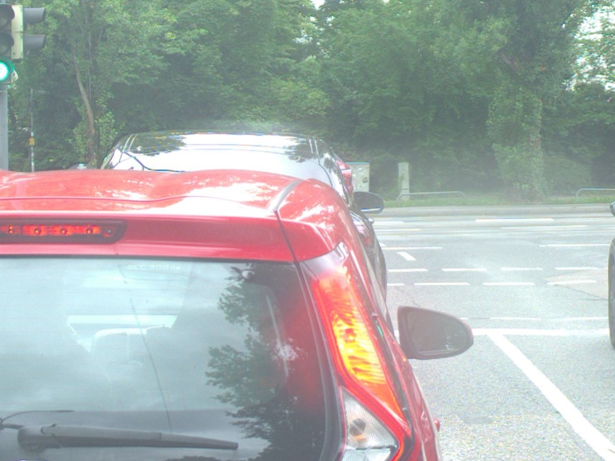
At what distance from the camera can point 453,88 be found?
58.4m

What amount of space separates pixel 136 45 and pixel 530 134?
34.5ft

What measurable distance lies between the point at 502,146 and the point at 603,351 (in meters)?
45.5

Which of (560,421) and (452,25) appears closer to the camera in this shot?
(560,421)

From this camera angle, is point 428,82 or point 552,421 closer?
point 552,421

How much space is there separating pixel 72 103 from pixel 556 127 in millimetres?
14855

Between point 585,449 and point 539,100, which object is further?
point 539,100

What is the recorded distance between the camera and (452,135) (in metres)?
59.3

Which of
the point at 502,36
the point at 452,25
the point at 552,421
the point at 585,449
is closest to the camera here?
the point at 585,449

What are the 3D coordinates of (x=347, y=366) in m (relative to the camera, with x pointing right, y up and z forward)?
(0.09, -0.30, 4.55)

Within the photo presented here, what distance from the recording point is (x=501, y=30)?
50993mm

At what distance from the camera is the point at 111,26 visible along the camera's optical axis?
52186 millimetres

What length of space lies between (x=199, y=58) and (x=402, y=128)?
6.35m

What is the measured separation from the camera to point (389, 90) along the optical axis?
60106 mm

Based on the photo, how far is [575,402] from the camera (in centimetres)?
1236

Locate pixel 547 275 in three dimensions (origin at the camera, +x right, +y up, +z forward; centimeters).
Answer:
(286, -54, 2411)

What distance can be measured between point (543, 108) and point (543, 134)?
68 centimetres

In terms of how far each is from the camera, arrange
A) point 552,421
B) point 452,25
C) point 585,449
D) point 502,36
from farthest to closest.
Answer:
point 452,25
point 502,36
point 552,421
point 585,449

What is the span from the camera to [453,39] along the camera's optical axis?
58.4m

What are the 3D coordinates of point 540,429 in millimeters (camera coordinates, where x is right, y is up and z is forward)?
(1291, -1096, 11250)

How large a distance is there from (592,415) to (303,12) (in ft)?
174

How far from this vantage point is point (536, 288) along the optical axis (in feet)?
72.9

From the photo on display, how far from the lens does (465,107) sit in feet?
193
